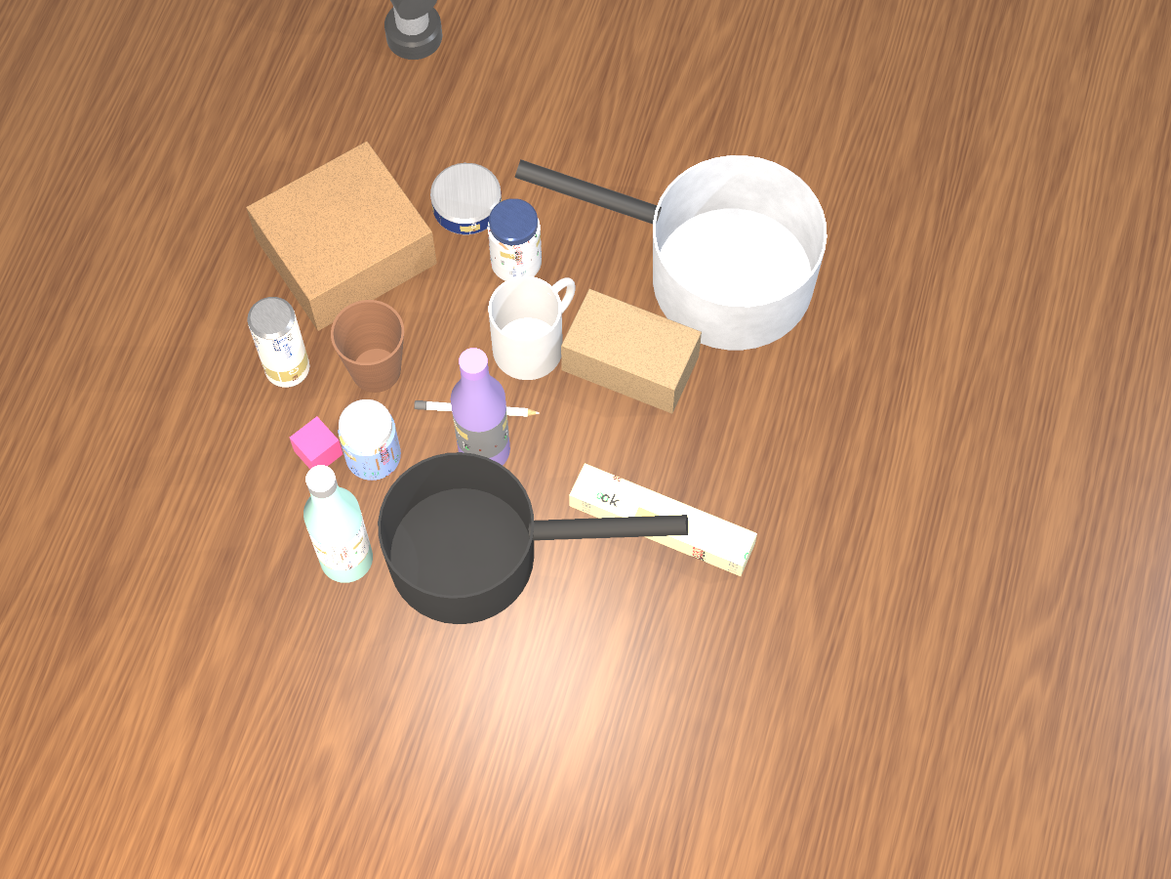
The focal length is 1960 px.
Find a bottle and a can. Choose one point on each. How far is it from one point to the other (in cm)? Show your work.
Bottle: pixel (336, 527), depth: about 206.8 cm
Can: pixel (278, 342), depth: about 219.4 cm
Difference across the image: about 21.7 cm
Depth difference = 219.4 - 206.8 = 12.6 cm
Total distance = sqrt(difference across the image^2 + depth difference^2) = sqrt(21.7^2 + 12.6^2) = 25.1 cm
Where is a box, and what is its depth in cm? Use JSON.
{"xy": [641, 501], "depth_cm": 220.7}
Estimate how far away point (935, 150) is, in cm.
243.2
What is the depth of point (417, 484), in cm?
219.9
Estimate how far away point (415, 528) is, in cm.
222.7
